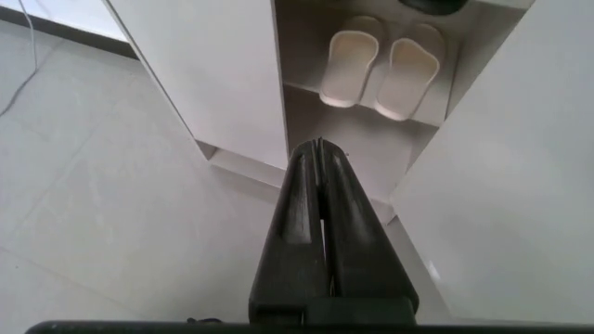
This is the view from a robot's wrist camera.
Query: From this vantage point, how far off is point (x=58, y=223)?
Result: 940 mm
Query: From this vantage point, how far off is point (x=481, y=258)?
Result: 497 mm
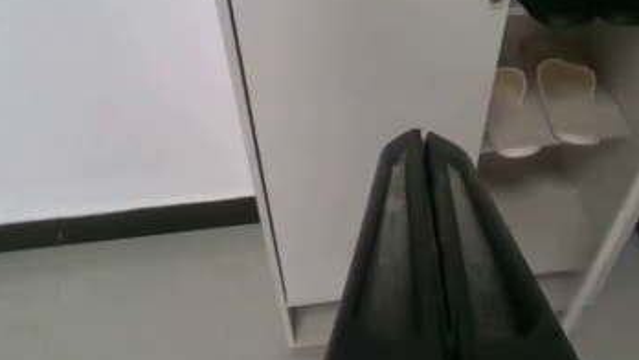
Query: From this vantage point, how far off is point (x=302, y=276)?
Result: 929 mm
Query: From this vantage point, how far off is point (x=111, y=243)?
Result: 1296 mm
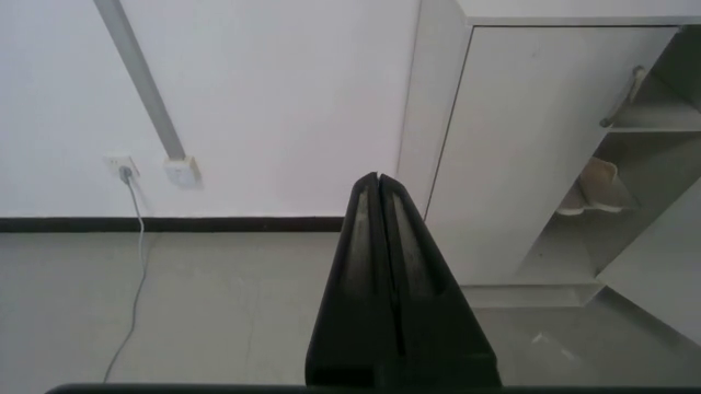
Query: From this vantage point, how far off is point (x=402, y=68)?
Result: 851 mm
Query: From this vantage point, how far off is point (x=548, y=331)?
Result: 1103 mm
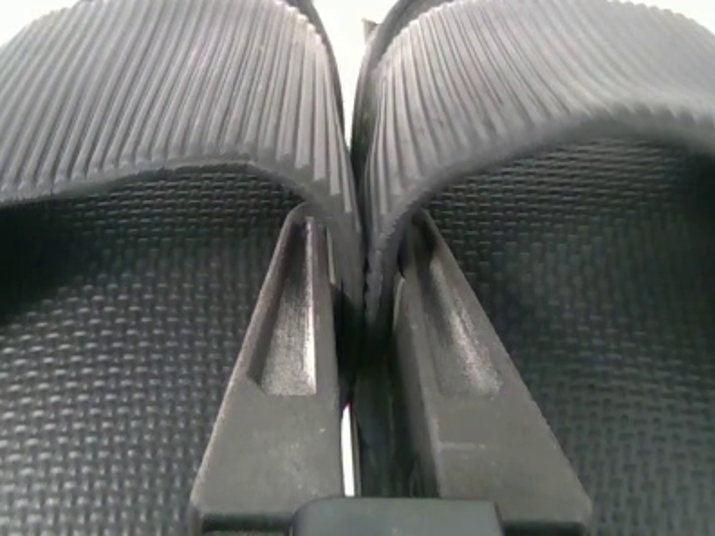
Query: From this vantage point, how far off is point (x=156, y=240)?
Result: 108 mm
Query: From this vantage point, how far off is point (x=472, y=74)?
Result: 88 mm
